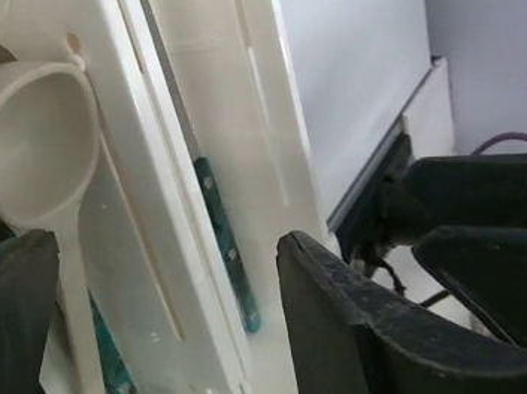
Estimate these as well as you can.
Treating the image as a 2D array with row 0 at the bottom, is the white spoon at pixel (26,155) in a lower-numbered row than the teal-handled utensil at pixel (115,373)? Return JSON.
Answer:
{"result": "no"}
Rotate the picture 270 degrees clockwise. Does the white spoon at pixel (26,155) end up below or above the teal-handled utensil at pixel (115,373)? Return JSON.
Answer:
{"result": "below"}
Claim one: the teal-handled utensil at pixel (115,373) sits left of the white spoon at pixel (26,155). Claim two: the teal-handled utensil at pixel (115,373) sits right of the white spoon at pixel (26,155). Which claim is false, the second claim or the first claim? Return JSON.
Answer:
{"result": "the first claim"}
